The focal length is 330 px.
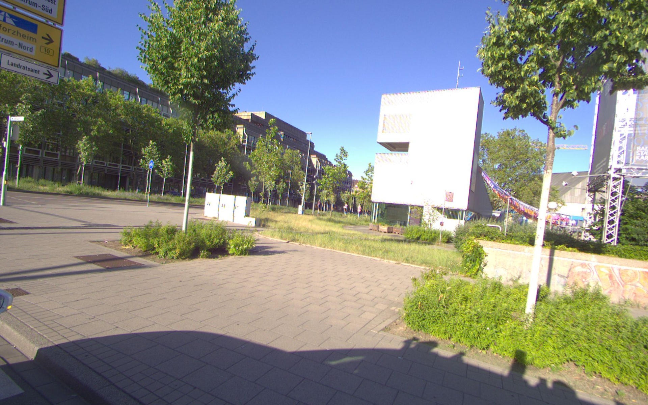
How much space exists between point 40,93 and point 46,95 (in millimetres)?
9801

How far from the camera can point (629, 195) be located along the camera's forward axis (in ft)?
43.7

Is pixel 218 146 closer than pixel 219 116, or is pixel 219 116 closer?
pixel 219 116

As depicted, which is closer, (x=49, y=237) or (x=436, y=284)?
(x=436, y=284)

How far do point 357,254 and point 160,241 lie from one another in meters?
5.38

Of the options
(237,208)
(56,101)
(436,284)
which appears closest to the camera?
(436,284)

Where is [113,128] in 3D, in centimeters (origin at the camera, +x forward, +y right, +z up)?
(5215, -3313, 1260)

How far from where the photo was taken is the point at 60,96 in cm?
4628

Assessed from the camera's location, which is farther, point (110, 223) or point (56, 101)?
point (56, 101)

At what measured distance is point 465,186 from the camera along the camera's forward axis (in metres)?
30.6

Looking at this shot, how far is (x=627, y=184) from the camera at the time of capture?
14.1 metres

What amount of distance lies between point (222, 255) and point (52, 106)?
5405cm

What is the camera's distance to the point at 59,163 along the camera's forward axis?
55437mm

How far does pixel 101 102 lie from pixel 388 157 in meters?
47.9

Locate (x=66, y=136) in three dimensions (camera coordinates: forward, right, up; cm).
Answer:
(4926, -3825, 1074)

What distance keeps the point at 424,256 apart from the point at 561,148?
5.98m

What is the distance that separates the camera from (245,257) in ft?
25.1

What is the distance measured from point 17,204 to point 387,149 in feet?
104

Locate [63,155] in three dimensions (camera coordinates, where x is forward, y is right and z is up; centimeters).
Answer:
(5606, -4409, 904)

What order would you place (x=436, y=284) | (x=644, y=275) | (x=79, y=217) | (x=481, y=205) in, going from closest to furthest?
(x=436, y=284) < (x=644, y=275) < (x=79, y=217) < (x=481, y=205)

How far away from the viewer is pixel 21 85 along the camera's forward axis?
4258 cm

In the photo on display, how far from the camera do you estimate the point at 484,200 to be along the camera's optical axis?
146 ft

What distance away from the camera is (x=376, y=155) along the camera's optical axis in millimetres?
35108
